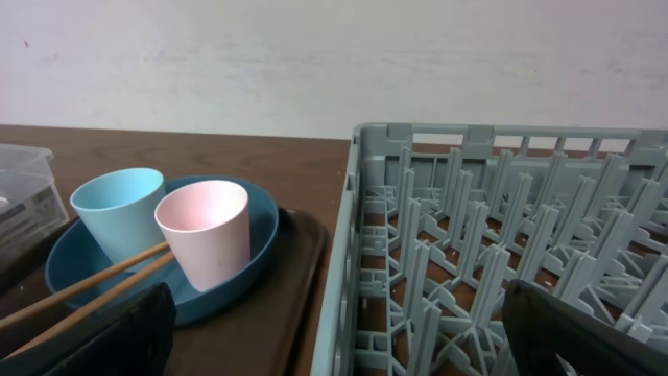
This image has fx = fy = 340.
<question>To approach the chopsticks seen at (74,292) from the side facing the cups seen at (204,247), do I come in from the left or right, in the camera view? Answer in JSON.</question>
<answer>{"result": "right"}</answer>
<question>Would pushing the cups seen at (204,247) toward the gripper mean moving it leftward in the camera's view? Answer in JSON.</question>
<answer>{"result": "no"}</answer>
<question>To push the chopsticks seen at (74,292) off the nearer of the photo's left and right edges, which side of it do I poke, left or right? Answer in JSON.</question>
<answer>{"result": "right"}</answer>
